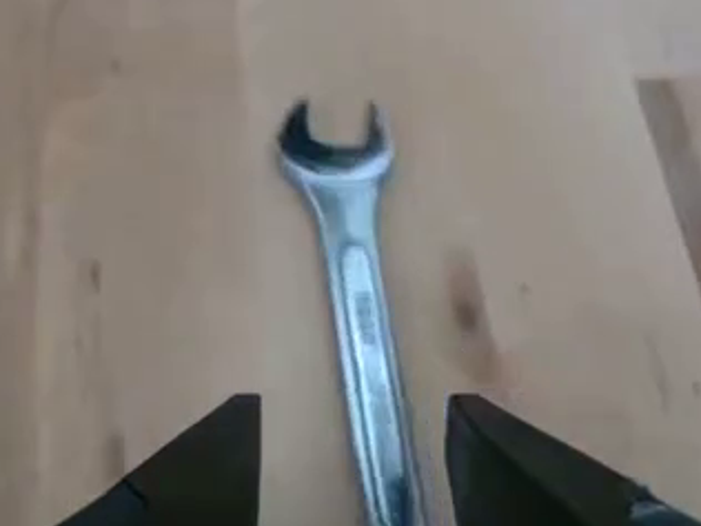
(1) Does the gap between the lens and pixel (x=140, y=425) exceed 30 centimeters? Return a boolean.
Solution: false
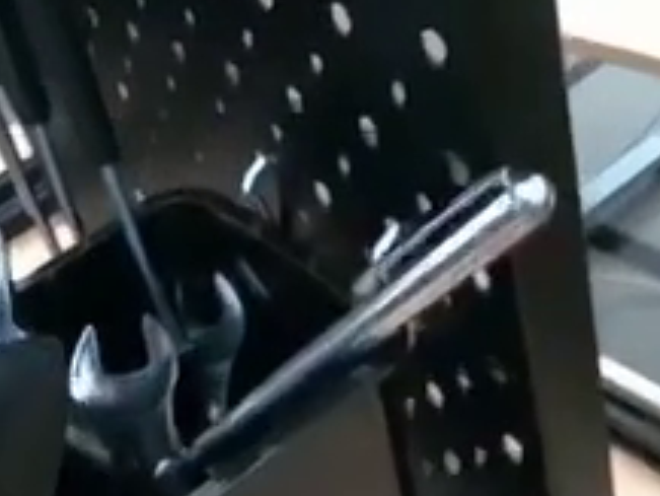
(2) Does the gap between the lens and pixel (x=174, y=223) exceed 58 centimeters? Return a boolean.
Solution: false
